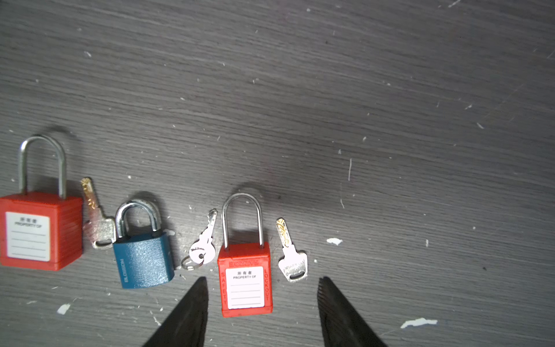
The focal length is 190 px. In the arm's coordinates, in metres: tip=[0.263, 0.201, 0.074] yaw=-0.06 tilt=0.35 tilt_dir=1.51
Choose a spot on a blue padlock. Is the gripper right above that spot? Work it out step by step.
Blue padlock: pixel (143, 252)
Where the gripper would land: (263, 235)
Error right in the picture ≈ -0.087 m
Error up in the picture ≈ -0.007 m
Picture right, in the arm's axes = (cos(yaw), sin(yaw)) = (cos(-0.06), sin(-0.06)) = (0.998, -0.060)
Picture up, in the arm's axes = (-sin(yaw), cos(yaw)) = (0.060, 0.998)
Move = error right × picture right + error up × picture up = -0.087 × (0.998, -0.060) + (-0.007) × (0.060, 0.998) = (-0.087, -0.002) m
New position = tip + move = (0.263, 0.201) + (-0.087, -0.002) = (0.176, 0.199) m
Length of the move = √((-0.087)² + (-0.002)²) = 0.087 m
Lined up (within 0.02 m)? 0.087 ≥ 0.02, so no
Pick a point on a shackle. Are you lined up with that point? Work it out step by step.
Shackle: pixel (55, 143)
Where the gripper would land: (263, 235)
Error right in the picture ≈ -0.141 m
Error up in the picture ≈ 0.067 m
Picture right, in the arm's axes = (cos(yaw), sin(yaw)) = (cos(-0.06), sin(-0.06)) = (0.998, -0.060)
Picture up, in the arm's axes = (-sin(yaw), cos(yaw)) = (0.060, 0.998)
Move = error right × picture right + error up × picture up = -0.141 × (0.998, -0.060) + 0.067 × (0.060, 0.998) = (-0.137, 0.075) m
New position = tip + move = (0.263, 0.201) + (-0.137, 0.075) = (0.126, 0.276) m
Length of the move = √((-0.137)² + 0.075²) = 0.156 m
Lined up (within 0.02 m)? 0.156 ≥ 0.02, so no
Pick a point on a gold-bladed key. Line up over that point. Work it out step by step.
Gold-bladed key: pixel (99, 229)
Where the gripper would land: (263, 235)
Error right in the picture ≈ -0.127 m
Error up in the picture ≈ 0.005 m
Picture right, in the arm's axes = (cos(yaw), sin(yaw)) = (cos(-0.06), sin(-0.06)) = (0.998, -0.060)
Picture up, in the arm's axes = (-sin(yaw), cos(yaw)) = (0.060, 0.998)
Move = error right × picture right + error up × picture up = -0.127 × (0.998, -0.060) + 0.005 × (0.060, 0.998) = (-0.126, 0.013) m
New position = tip + move = (0.263, 0.201) + (-0.126, 0.013) = (0.137, 0.214) m
Length of the move = √((-0.126)² + 0.013²) = 0.127 m
Lined up before the move (within 0.02 m)? 0.127 ≥ 0.02, so no
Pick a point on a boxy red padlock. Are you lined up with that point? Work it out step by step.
Boxy red padlock: pixel (41, 218)
Where the gripper would land: (263, 235)
Error right in the picture ≈ -0.148 m
Error up in the picture ≈ 0.020 m
Picture right, in the arm's axes = (cos(yaw), sin(yaw)) = (cos(-0.06), sin(-0.06)) = (0.998, -0.060)
Picture up, in the arm's axes = (-sin(yaw), cos(yaw)) = (0.060, 0.998)
Move = error right × picture right + error up × picture up = -0.148 × (0.998, -0.060) + 0.020 × (0.060, 0.998) = (-0.147, 0.029) m
New position = tip + move = (0.263, 0.201) + (-0.147, 0.029) = (0.116, 0.230) m
Length of the move = √((-0.147)² + 0.029²) = 0.150 m
Lined up (within 0.02 m)? 0.150 ≥ 0.02, so no
